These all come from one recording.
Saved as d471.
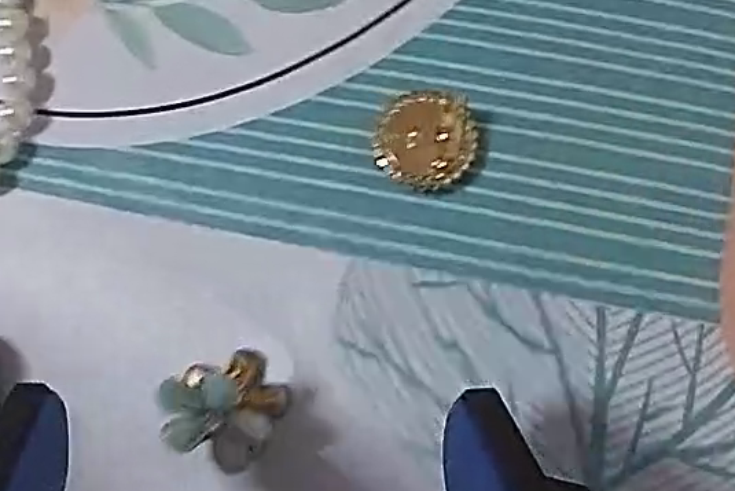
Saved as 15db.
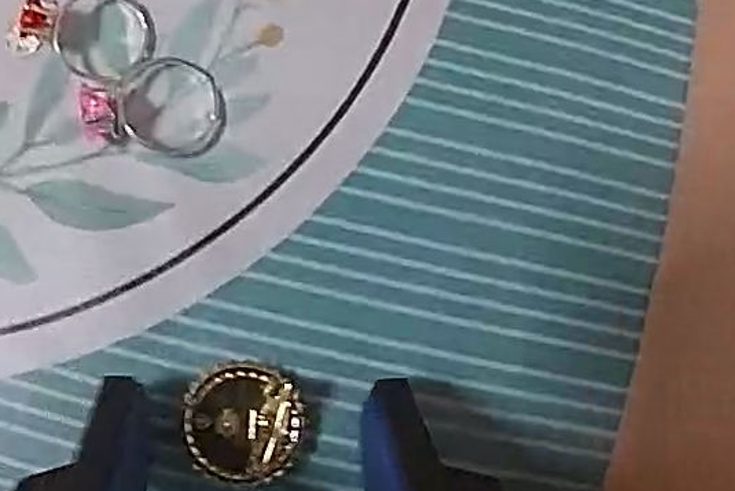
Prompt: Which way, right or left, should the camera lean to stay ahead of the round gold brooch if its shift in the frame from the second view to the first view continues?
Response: right

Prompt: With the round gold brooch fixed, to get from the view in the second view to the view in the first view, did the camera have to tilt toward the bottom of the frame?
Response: yes

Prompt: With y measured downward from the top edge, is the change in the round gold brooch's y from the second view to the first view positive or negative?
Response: negative

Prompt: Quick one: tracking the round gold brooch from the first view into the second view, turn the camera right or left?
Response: left

